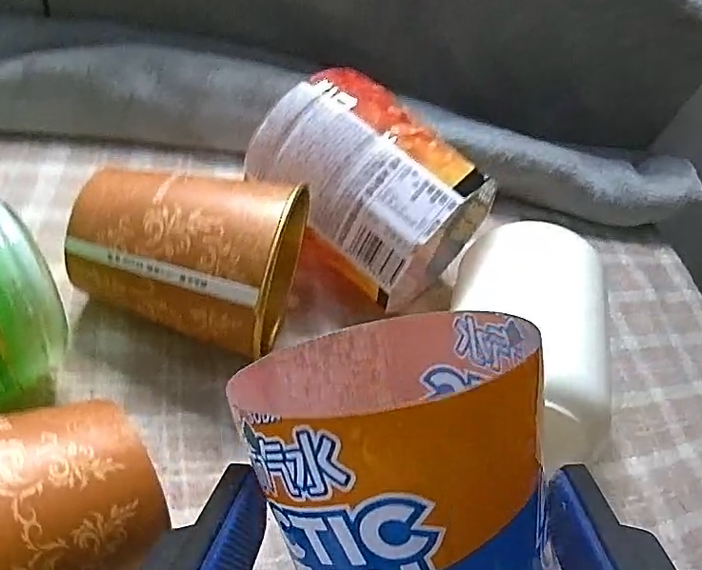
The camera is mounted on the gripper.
**how far away is the orange-and-blue cup at pixel column 419, row 548 from the camera in this shot
Give it in centimeters. Answer "unknown" if you can't see it.**
About 9.1 cm.

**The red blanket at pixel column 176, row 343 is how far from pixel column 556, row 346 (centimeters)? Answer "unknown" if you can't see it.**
unknown

